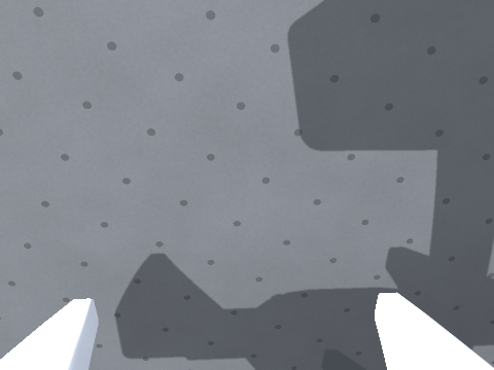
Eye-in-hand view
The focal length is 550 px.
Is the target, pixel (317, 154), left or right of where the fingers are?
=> right
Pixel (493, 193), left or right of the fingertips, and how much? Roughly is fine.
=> right: 0.07 m
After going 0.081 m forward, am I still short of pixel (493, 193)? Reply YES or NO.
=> NO
